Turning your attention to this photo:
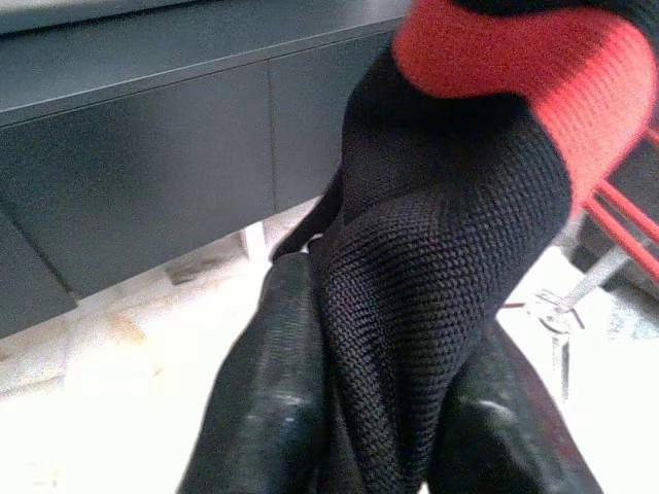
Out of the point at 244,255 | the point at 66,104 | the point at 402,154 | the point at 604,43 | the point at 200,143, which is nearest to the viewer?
the point at 604,43

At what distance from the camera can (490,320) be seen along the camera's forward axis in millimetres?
60

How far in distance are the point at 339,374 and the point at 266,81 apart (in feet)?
1.867

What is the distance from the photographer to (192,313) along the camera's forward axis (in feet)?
2.971

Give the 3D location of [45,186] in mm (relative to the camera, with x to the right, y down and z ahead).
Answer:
(-348, -71, 496)

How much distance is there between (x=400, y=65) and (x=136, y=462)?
86.0cm

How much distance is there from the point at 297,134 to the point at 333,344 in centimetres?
64.1

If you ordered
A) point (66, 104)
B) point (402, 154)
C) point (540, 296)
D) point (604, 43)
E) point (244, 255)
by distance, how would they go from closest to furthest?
point (604, 43) < point (402, 154) < point (66, 104) < point (540, 296) < point (244, 255)

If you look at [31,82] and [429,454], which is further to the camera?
[31,82]

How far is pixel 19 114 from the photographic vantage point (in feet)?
1.427

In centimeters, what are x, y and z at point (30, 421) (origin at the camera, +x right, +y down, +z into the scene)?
(-56.2, 32.5, 76.1)

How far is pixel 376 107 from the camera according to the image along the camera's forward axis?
8.5 centimetres

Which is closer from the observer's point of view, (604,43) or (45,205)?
(604,43)

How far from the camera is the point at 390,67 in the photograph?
0.078 meters

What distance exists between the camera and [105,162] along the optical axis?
1.689 feet

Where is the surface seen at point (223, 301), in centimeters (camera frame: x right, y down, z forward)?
(-24.8, 12.4, 93.0)

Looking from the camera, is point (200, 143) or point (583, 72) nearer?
point (583, 72)

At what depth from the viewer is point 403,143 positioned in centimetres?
7.9

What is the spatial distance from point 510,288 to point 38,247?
2.117 ft

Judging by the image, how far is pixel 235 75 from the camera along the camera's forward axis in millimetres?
533

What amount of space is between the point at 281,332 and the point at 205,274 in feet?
3.128

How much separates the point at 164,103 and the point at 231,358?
521mm

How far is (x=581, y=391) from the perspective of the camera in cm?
86.9
